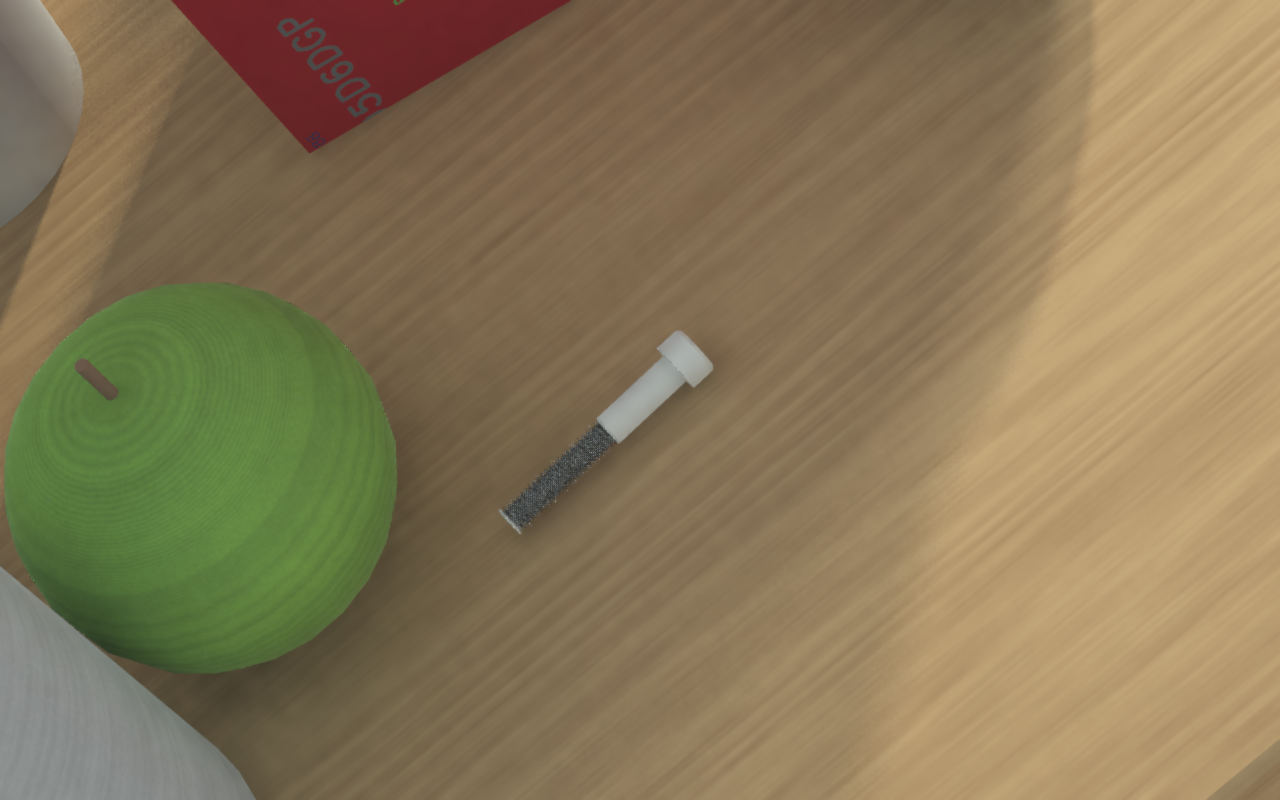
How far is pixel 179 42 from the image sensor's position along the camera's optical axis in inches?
32.66

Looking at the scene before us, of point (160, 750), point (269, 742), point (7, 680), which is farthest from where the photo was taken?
point (269, 742)

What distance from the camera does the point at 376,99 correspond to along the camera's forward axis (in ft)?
2.613

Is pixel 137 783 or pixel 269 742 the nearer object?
pixel 137 783

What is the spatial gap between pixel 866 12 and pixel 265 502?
5.73 inches

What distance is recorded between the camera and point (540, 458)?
748mm

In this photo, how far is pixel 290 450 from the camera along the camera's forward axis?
708 millimetres

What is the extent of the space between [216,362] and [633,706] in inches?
3.53

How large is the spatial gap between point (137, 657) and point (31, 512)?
31 mm

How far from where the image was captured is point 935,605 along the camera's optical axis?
70.1 centimetres

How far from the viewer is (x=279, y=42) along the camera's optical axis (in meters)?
0.776

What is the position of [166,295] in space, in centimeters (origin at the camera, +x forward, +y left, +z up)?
(72.5, 8.0, 1.8)

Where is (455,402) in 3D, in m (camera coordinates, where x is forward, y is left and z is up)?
(0.761, 0.033, 0.000)

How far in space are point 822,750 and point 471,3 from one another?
0.549 ft

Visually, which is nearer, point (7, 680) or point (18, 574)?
point (7, 680)

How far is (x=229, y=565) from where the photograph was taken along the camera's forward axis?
707 millimetres

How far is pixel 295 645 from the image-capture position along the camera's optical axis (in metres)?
0.731
